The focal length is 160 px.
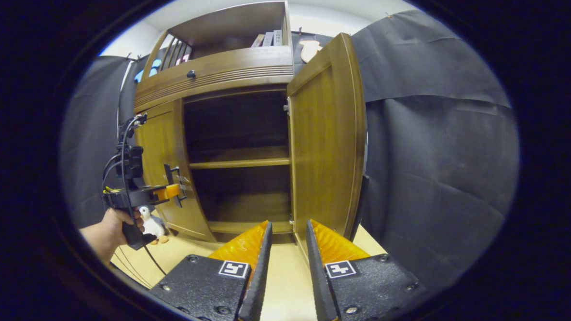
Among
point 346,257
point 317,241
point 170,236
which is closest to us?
point 346,257

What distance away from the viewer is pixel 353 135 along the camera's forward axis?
0.394 feet

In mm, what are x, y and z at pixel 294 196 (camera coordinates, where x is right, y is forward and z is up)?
(26, 411, -113)

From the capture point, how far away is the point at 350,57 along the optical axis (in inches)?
3.83

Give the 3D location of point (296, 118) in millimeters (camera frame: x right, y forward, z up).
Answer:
(23, 320, 102)

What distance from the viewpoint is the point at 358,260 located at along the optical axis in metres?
0.063

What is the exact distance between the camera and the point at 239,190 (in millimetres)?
792

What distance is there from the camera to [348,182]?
5.27 inches

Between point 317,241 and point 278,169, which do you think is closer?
point 317,241

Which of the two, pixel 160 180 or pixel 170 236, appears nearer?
pixel 160 180

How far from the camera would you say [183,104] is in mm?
337

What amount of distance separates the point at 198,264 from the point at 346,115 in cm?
16.8

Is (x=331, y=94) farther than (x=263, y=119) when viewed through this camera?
No

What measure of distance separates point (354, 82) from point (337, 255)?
0.485ft

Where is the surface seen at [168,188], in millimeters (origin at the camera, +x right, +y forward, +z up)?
(-266, 273, -71)

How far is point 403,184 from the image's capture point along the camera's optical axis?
60.8 centimetres

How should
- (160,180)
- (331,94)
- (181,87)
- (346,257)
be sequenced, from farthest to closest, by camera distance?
(160,180) → (181,87) → (331,94) → (346,257)

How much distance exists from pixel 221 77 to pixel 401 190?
0.929 m

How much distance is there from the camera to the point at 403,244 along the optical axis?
53.9 centimetres

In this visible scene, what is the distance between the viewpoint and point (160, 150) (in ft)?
1.186

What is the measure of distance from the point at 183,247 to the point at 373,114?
133.8cm

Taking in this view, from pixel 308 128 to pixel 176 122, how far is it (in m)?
0.359
